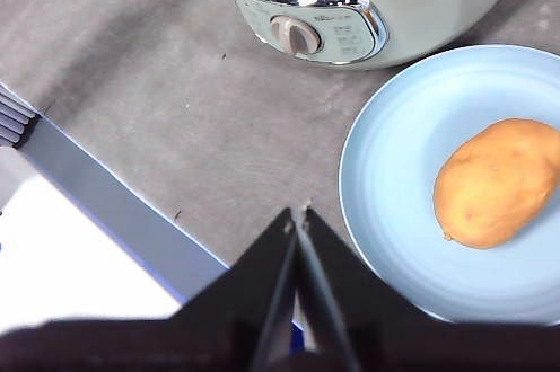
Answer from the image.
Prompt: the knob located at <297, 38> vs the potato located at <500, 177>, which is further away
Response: the knob

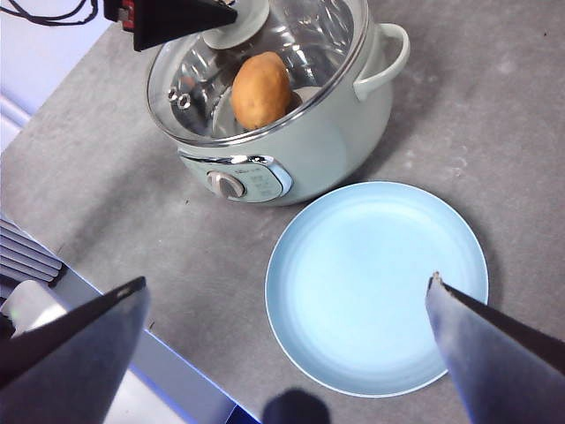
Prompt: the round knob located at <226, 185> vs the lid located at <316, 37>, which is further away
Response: the lid

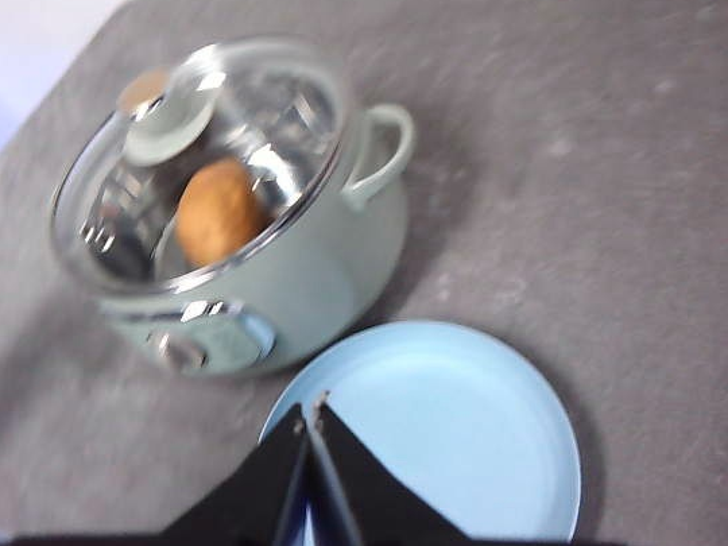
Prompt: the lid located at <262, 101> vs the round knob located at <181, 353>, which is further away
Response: the lid

